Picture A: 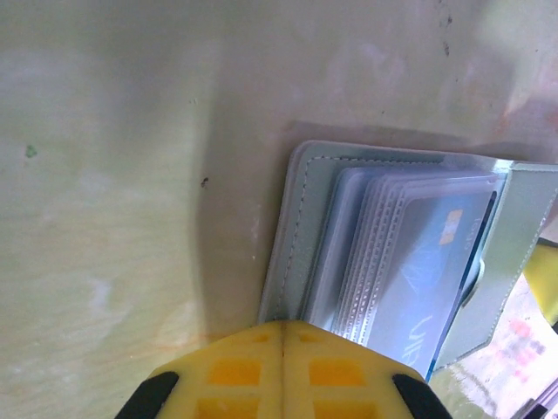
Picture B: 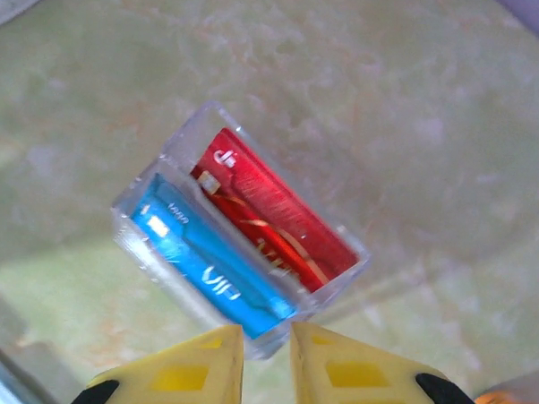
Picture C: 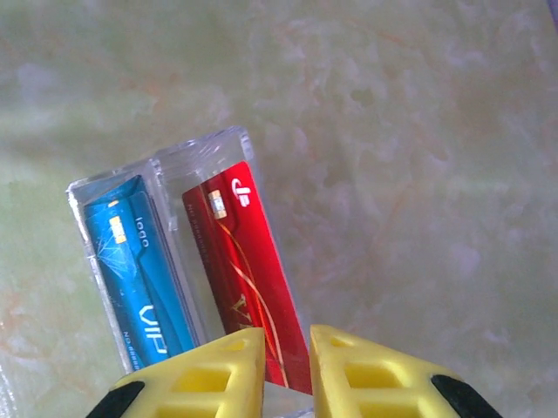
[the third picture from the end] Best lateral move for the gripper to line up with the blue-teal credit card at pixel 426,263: right.
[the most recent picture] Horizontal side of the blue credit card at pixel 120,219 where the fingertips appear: right
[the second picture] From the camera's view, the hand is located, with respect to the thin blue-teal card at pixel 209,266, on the right.
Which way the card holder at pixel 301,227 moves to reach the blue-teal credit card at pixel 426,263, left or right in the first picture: right.
